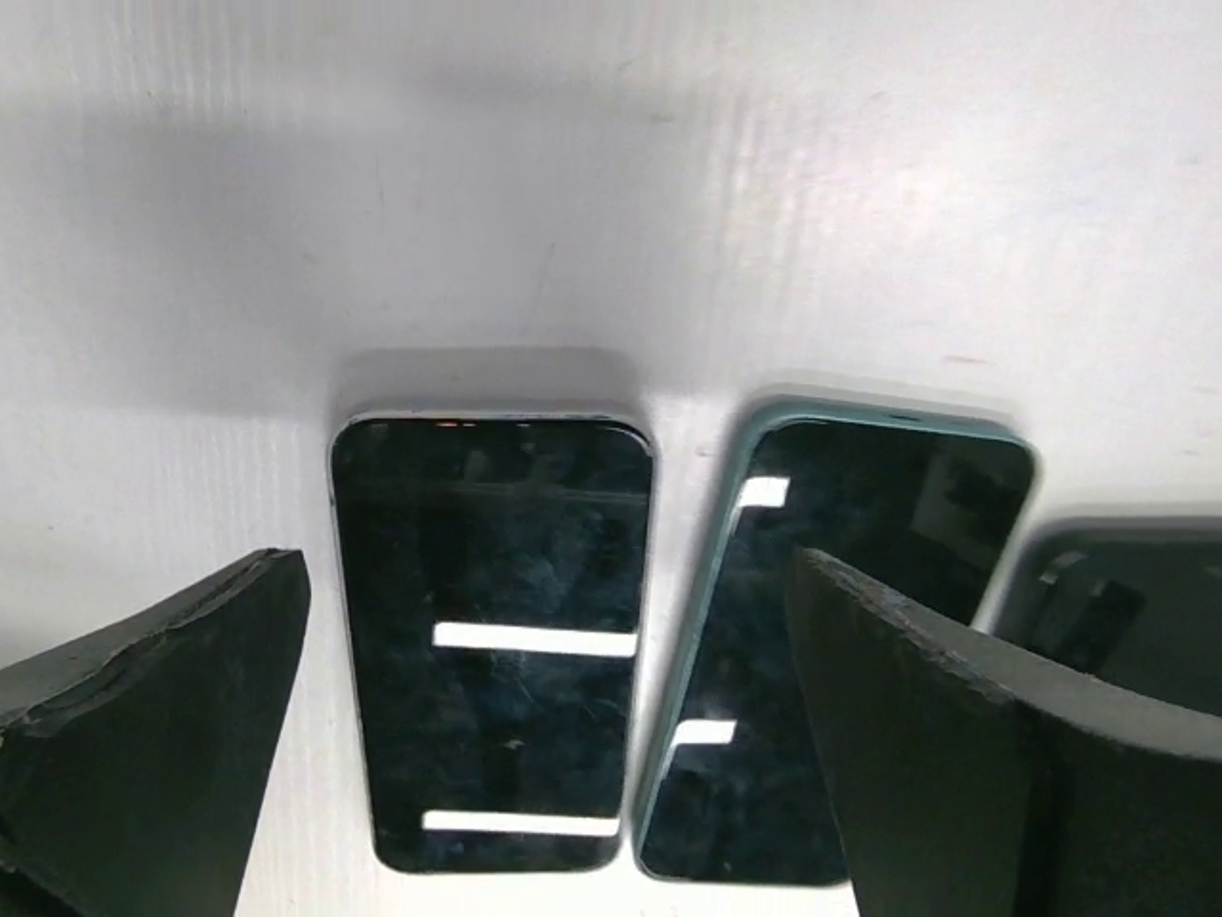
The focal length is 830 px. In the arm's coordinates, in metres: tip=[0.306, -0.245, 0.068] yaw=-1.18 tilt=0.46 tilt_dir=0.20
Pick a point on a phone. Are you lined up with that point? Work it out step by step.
Phone: at (892, 488)
Going straight down, the gripper lands at: (531, 480)
Error right in the picture ≈ 0.082 m
Error up in the picture ≈ -0.003 m
Picture right, in the arm's axes = (cos(yaw), sin(yaw)) = (cos(-1.18), sin(-1.18)) = (0.381, -0.925)
Picture up, in the arm's axes = (-sin(yaw), cos(yaw)) = (0.925, 0.381)
Move = error right × picture right + error up × picture up = 0.082 × (0.381, -0.925) + (-0.003) × (0.925, 0.381) = (0.028, -0.077) m
Goal = tip + move = (0.306, -0.245) + (0.028, -0.077) = (0.334, -0.322) m
Length of the move = √(0.028² + (-0.077)²) = 0.082 m
Lined up (within 0.02 m)? 0.082 ≥ 0.02, so no
